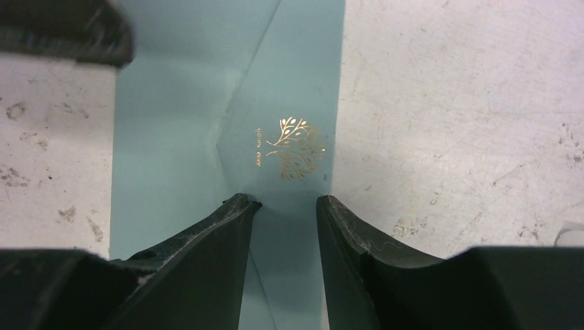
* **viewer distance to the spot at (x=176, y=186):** 0.151m.
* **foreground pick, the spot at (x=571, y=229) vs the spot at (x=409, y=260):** The spot at (x=409, y=260).
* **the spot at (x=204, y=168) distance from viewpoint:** 0.151m.
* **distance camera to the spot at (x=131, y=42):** 0.080m.
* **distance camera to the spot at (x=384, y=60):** 0.155m.
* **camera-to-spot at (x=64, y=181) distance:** 0.147m.
